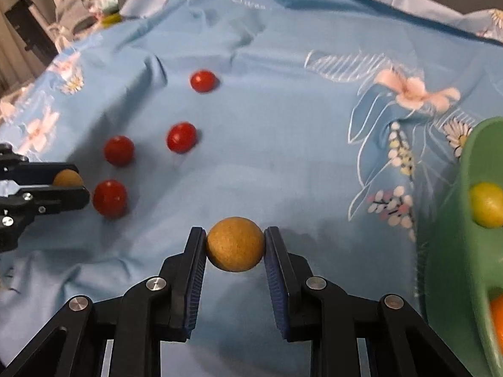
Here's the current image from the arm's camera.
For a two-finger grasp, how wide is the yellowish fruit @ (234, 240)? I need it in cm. 2.5
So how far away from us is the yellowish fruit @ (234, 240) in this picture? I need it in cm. 10.6
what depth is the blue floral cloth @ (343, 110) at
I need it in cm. 23.8
